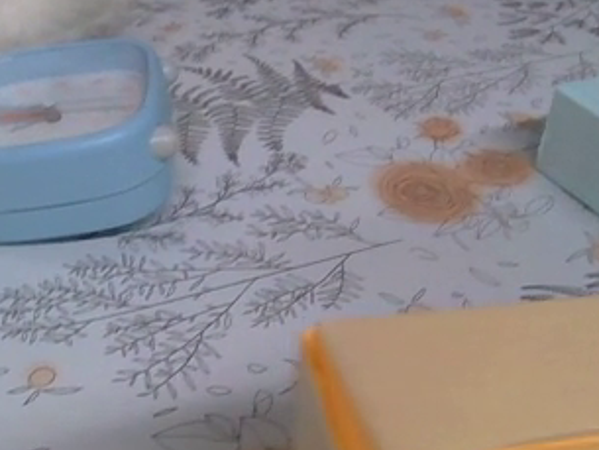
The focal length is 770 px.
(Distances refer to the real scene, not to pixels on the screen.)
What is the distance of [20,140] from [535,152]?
232 millimetres

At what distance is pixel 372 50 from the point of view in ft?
1.472

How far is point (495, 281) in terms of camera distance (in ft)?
0.965

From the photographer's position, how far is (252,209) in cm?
32.0

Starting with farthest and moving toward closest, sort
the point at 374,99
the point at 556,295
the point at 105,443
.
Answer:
the point at 374,99
the point at 556,295
the point at 105,443

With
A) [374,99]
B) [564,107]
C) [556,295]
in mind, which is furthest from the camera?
[374,99]

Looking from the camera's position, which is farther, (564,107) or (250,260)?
(564,107)

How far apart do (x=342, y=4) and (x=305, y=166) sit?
18.9 cm

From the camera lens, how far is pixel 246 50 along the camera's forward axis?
1.439 ft

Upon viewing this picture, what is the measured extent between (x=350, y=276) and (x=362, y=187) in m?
0.059

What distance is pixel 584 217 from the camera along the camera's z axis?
0.332 m

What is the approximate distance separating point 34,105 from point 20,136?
22mm

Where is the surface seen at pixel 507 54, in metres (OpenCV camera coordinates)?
(0.119, -0.097, 0.458)

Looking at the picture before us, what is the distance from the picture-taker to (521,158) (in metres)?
0.367

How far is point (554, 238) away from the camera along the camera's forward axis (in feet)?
1.046

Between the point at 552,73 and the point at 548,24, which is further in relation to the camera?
the point at 548,24

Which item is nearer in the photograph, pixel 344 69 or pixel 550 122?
pixel 550 122

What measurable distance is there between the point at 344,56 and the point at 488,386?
0.349 m

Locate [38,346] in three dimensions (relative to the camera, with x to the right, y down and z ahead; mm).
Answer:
(-88, 41, 249)

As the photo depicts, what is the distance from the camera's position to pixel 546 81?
0.433 meters

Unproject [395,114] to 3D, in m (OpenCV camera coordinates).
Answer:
(0.047, -0.054, 0.392)

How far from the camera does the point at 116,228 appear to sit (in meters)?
0.303

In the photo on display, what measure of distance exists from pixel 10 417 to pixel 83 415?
2.2 cm
